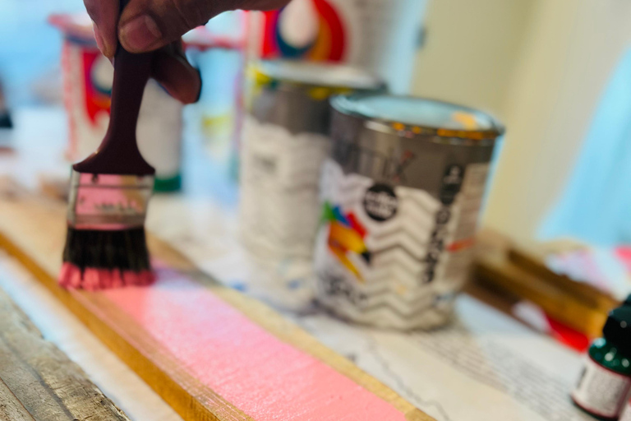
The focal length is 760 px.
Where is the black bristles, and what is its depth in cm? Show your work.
Position in the image: (107, 249)
Edges: (65, 247), (148, 252)
Size in pixels = sqrt((148 - 65)^2 + (252 - 247)^2) = 83 px
Real size ≈ 4.7 cm
Depth = focal length * real size / size in pixels = 760 * 4.7 / 83 = 43.0 cm
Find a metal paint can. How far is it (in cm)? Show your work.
Position in the image: (289, 153)
Edges: (268, 260), (307, 64)
Size in pixels = sqrt((307 - 268)^2 + (260 - 64)^2) = 200 px
Real size ≈ 13.4 cm
Depth = focal length * real size / size in pixels = 760 * 13.4 / 200 = 50.9 cm
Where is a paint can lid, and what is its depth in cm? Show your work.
Position in the image: (418, 117)
Edges: (331, 102), (504, 130)
Size in pixels = sqrt((504 - 331)^2 + (130 - 102)^2) = 175 px
Real size ≈ 10.3 cm
Depth = focal length * real size / size in pixels = 760 * 10.3 / 175 = 44.7 cm
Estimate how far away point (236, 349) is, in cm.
40.3
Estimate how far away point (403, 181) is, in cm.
43.5
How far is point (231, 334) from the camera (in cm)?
41.3
